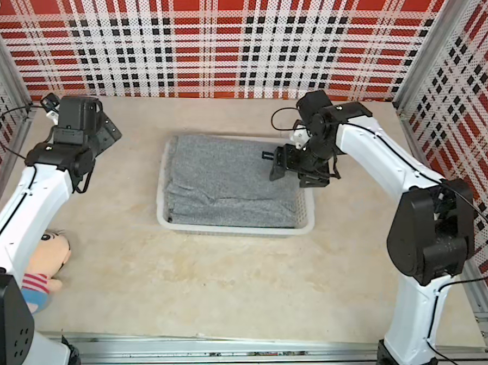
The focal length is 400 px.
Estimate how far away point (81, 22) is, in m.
1.064
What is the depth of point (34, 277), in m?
0.826
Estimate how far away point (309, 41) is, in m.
1.132
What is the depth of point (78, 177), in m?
0.612
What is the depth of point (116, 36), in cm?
110.9
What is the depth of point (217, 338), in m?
0.826
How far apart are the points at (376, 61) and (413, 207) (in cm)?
77.7
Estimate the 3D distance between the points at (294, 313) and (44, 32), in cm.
94.0
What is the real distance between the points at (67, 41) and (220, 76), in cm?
45.9
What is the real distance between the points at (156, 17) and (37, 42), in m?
0.344
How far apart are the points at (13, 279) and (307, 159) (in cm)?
56.8
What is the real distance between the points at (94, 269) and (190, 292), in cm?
22.4
